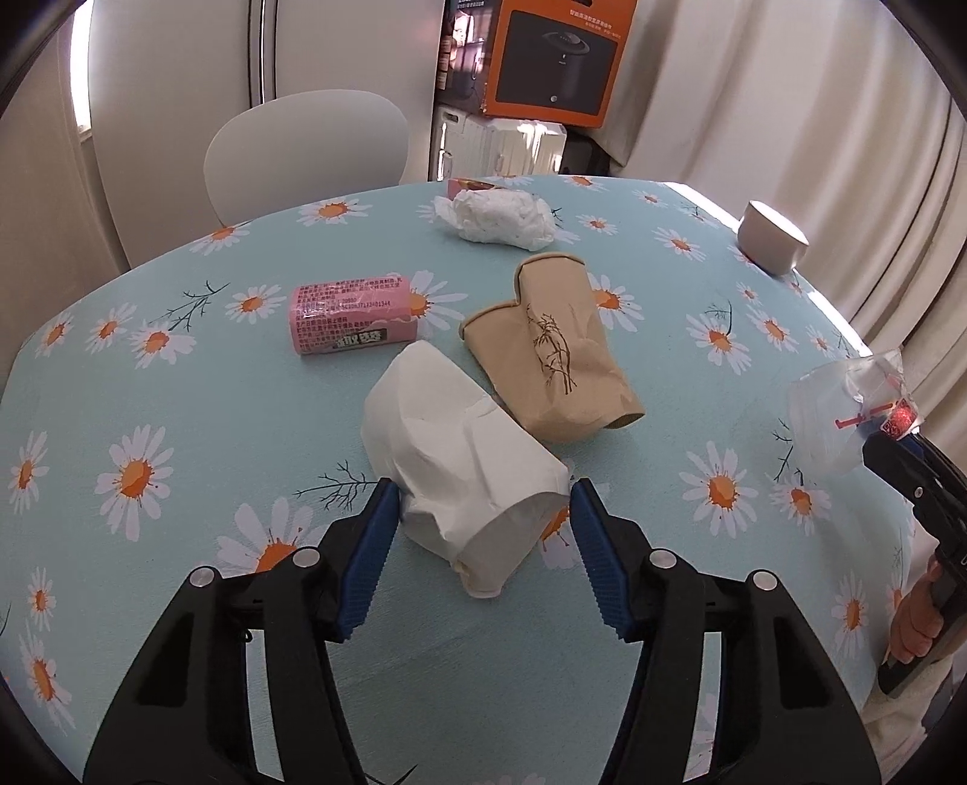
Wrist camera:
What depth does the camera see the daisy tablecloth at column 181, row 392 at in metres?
0.153 metres.
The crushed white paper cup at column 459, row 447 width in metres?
0.049 metres.
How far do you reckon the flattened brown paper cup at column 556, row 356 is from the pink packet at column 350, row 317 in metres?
0.096 metres.
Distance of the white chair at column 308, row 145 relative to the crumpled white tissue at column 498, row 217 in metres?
0.533 metres.
